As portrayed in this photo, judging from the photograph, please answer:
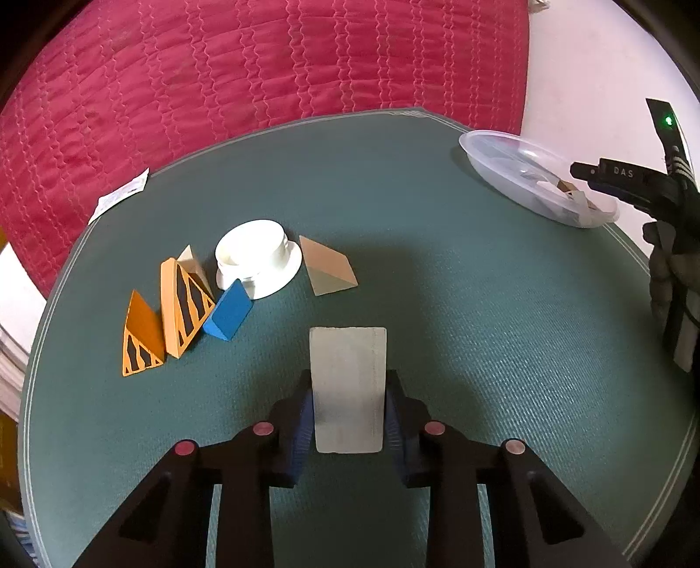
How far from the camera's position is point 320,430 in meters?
0.105

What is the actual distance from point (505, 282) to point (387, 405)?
124 mm

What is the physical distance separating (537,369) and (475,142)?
0.299 meters

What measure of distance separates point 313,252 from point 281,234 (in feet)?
0.100

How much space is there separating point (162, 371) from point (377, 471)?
13.9cm

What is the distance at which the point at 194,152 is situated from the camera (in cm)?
41.8

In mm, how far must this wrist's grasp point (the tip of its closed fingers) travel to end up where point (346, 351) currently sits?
32

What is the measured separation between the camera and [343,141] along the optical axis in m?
0.345

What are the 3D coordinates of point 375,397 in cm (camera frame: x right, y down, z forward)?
(0.9, 3.7, 10.4)

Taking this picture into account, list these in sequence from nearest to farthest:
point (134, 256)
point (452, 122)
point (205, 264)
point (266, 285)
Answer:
point (266, 285), point (205, 264), point (134, 256), point (452, 122)

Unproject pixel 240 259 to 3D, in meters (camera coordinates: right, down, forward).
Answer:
(-0.071, -0.030, 0.160)

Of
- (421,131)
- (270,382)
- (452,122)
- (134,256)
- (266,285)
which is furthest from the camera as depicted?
(452,122)

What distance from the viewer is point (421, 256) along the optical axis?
18.2 cm

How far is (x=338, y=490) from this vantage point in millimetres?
98

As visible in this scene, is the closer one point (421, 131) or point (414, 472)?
point (414, 472)

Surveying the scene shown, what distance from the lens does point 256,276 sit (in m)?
0.159

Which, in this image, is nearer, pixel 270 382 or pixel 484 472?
pixel 484 472

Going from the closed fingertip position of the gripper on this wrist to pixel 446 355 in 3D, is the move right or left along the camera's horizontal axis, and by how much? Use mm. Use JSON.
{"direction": "right", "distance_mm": 50}

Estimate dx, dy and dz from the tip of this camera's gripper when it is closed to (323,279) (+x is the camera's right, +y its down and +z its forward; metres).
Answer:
(-0.017, -0.051, 0.027)

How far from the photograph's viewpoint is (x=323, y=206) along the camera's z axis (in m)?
0.229

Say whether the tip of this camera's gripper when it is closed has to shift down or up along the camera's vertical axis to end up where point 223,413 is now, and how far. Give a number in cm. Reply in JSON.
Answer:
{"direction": "down", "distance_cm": 2.0}

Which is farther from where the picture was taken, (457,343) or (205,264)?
(205,264)

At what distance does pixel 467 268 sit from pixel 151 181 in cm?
52.9

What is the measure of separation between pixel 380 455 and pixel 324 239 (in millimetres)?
153

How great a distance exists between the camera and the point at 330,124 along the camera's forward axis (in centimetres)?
41.7

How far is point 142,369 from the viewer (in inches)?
5.25

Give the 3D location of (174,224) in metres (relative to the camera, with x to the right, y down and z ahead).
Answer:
(-0.196, -0.091, 0.240)
